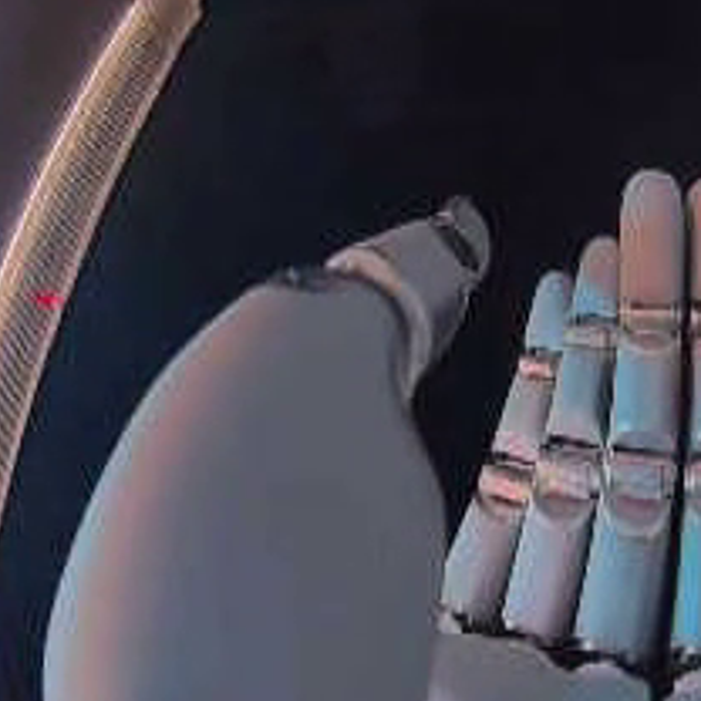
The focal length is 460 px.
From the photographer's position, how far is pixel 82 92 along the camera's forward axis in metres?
1.421

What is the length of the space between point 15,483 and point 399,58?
5.077 ft

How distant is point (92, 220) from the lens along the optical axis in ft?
4.780

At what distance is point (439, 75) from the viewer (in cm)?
95.5

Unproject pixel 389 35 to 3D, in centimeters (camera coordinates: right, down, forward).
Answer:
(8.7, -65.7, 108.0)

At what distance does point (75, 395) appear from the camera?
1223 mm

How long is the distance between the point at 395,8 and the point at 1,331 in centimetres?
141.8

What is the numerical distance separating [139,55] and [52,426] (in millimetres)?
1143

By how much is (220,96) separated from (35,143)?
66.9 cm

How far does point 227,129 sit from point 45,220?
27.19 inches

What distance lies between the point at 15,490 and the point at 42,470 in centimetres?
18.5

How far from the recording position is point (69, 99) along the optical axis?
1.385 metres

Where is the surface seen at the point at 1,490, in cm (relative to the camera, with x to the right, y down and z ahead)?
(-113.7, 34.7, 121.8)

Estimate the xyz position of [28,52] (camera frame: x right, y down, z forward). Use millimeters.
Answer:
(-1112, -802, 1225)

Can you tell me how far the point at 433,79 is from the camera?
3.157ft

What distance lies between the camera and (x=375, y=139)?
98.3cm

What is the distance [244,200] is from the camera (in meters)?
1.123

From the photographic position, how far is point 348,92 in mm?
1074
